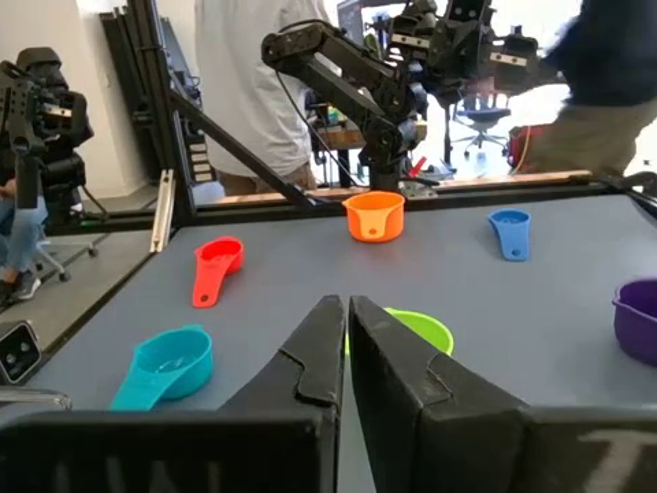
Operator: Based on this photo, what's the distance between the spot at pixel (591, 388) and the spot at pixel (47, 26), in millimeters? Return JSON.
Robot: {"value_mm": 4828}
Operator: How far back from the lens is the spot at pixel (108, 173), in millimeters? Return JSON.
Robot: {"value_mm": 4302}
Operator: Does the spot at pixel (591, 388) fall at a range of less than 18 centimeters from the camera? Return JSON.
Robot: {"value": false}
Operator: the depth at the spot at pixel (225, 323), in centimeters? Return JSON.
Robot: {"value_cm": 47.9}
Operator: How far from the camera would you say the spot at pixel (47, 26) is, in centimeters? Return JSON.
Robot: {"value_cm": 380.1}
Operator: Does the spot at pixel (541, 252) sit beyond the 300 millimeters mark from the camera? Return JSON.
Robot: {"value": true}
